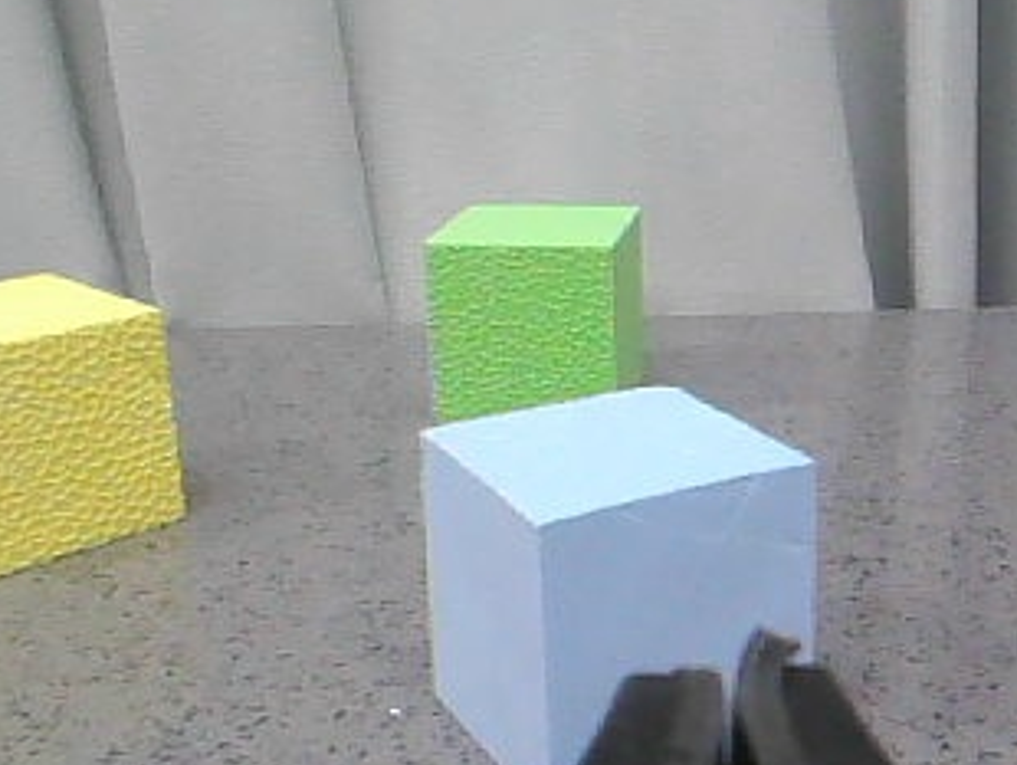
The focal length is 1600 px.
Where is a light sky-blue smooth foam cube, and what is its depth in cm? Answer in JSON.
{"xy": [615, 536], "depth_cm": 29.2}
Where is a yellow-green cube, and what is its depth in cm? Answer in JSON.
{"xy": [11, 408], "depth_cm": 40.2}
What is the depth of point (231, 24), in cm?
59.5
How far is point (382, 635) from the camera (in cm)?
37.5
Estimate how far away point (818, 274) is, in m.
0.649
